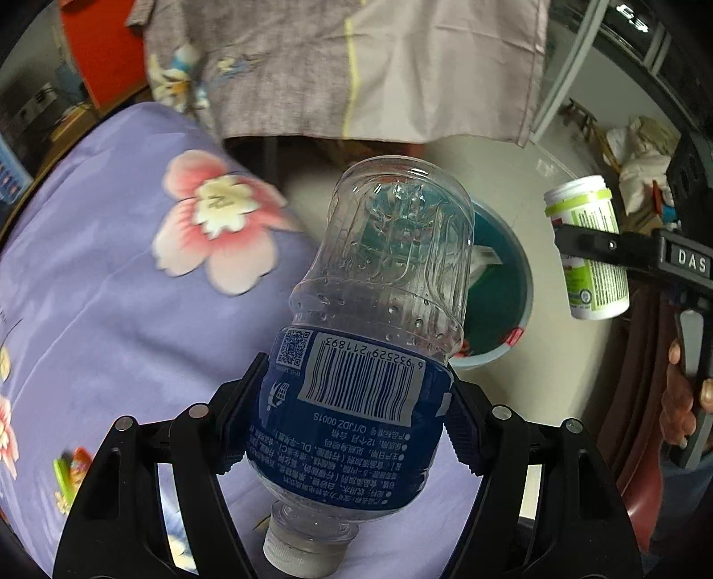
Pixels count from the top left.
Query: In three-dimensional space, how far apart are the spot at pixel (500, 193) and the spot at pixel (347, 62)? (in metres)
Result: roughly 0.834 m
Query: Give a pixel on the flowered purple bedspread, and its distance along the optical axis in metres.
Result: (112, 276), 0.192 m
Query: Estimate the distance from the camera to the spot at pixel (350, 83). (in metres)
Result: roughly 0.376 m
